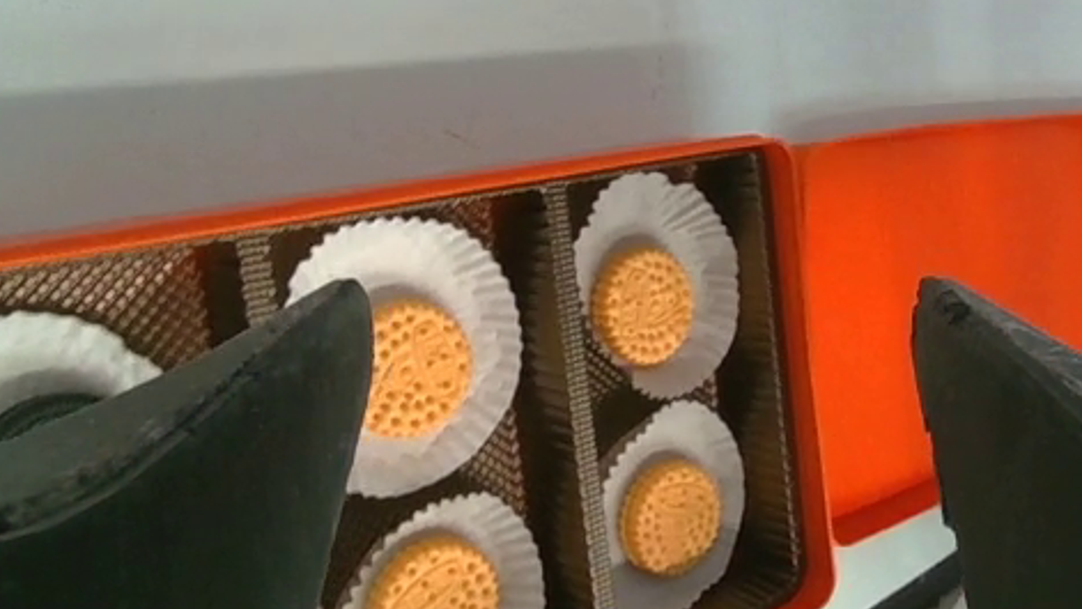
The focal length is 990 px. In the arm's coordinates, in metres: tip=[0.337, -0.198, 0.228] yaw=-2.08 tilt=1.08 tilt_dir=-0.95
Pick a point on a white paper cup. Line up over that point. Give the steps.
White paper cup: pixel (481, 315)
Where the gripper would land: (271, 267)
Offset right in the picture ≈ 0.088 m
Offset up in the picture ≈ -0.022 m
Picture right, in the arm's axes = (cos(yaw), sin(yaw)) = (cos(-2.08), sin(-2.08)) = (-0.487, -0.873)
Picture up, in the arm's axes = (-sin(yaw), cos(yaw)) = (0.873, -0.487)
Move = offset right × picture right + offset up × picture up = 0.088 × (-0.487, -0.873) + (-0.022) × (0.873, -0.487) = (-0.062, -0.066) m
Goal = tip + move = (0.337, -0.198) + (-0.062, -0.066) = (0.275, -0.264) m
Length of the move = √((-0.062)² + (-0.066)²) = 0.091 m
Lined up already (within 0.02 m)? 0.091 ≥ 0.02, so no
